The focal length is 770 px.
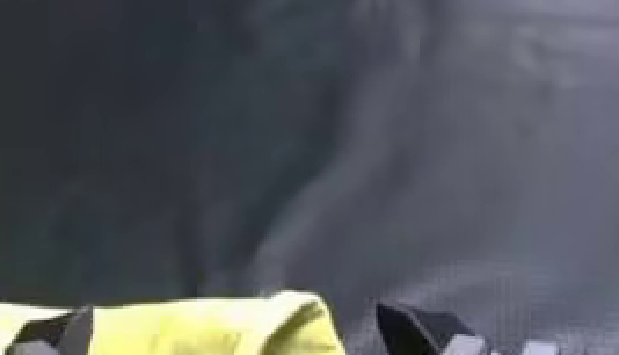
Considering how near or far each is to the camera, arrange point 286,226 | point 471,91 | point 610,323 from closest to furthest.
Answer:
1. point 610,323
2. point 286,226
3. point 471,91

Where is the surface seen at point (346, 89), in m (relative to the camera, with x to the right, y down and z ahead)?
(0.016, -0.041, 0.355)

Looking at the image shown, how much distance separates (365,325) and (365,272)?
0.075 ft

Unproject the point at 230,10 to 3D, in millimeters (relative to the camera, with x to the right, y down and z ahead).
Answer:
(-44, -91, 412)

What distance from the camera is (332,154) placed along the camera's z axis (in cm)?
32.4

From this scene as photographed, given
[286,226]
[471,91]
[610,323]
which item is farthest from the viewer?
[471,91]

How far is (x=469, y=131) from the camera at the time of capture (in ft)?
1.075

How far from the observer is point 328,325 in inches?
10.30

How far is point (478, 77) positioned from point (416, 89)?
0.028 metres

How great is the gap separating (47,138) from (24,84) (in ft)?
0.166

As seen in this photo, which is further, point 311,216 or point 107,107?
point 107,107

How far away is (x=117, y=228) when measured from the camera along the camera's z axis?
11.96 inches

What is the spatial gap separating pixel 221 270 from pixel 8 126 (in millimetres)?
147

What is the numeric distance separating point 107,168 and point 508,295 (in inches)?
6.74

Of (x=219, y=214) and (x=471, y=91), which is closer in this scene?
(x=219, y=214)

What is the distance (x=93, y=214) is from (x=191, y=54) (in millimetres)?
112

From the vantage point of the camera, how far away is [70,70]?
38.4 centimetres

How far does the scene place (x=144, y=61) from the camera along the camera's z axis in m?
0.385

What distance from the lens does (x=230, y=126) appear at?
343mm

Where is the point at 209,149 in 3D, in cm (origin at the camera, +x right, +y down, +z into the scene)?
(-4.4, -1.2, 33.3)

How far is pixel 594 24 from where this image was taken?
37.2 centimetres

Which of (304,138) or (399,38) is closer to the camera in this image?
(304,138)

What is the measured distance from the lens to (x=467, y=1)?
1.296 ft
